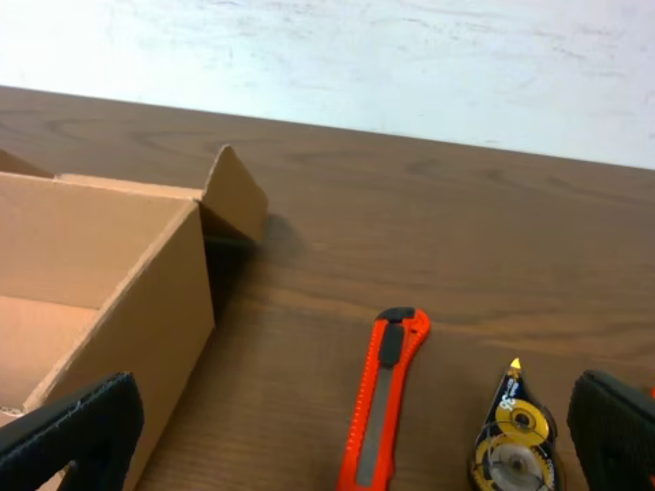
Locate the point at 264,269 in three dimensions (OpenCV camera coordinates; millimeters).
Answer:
(-49, 19, 352)

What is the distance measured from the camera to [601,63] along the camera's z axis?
0.46m

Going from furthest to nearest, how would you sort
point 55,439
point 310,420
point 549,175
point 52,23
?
point 52,23 → point 549,175 → point 310,420 → point 55,439

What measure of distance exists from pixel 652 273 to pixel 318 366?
30.9 centimetres

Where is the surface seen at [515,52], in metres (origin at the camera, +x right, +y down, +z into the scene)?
(0.208, -0.214, 0.475)

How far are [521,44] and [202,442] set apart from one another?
487 mm

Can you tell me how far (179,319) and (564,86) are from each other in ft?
1.57

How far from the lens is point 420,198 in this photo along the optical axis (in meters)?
0.45

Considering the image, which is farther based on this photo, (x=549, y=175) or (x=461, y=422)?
(x=549, y=175)

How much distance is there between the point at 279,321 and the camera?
310 mm

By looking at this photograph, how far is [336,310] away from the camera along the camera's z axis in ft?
1.05

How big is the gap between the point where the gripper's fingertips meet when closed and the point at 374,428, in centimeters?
16.5

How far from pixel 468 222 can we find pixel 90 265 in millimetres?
316

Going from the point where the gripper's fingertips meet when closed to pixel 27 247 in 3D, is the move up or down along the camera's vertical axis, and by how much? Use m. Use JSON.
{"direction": "up", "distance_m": 0.033}

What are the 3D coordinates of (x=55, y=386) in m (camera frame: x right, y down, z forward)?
(-0.088, 0.046, 0.147)

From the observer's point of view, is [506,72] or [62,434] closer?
[62,434]

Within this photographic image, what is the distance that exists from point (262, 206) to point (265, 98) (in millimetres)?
259

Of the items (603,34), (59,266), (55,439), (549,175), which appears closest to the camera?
(55,439)

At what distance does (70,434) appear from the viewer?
0.07 metres

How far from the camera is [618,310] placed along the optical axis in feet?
1.09

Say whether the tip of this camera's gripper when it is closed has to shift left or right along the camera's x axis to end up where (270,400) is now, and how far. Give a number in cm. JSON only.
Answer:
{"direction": "left", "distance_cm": 3.8}

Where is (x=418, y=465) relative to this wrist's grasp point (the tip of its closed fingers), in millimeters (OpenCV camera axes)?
(43, 82, 136)

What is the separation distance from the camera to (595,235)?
41.5 centimetres

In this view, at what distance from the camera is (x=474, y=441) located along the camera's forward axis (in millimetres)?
243

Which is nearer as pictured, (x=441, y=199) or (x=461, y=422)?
(x=461, y=422)

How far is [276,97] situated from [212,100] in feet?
0.29

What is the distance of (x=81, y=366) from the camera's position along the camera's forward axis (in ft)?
0.52
